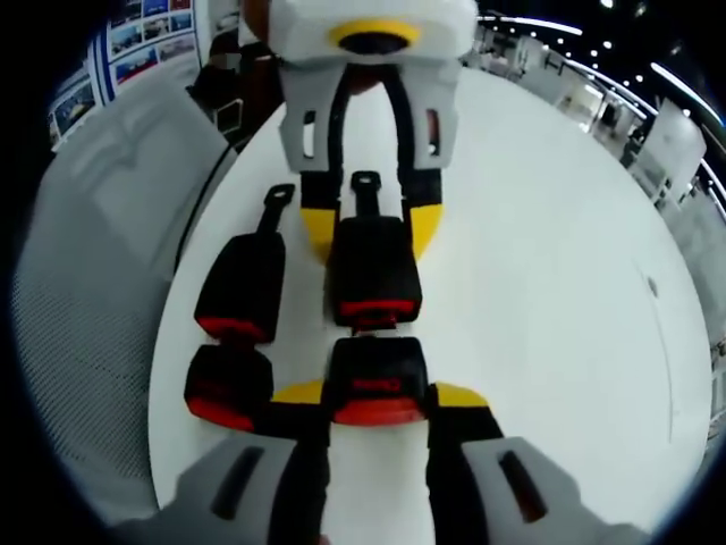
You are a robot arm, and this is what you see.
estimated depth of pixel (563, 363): 13.1 centimetres.
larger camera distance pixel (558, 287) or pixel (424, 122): Pixel (558, 287).
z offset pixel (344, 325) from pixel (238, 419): 5.0 centimetres.
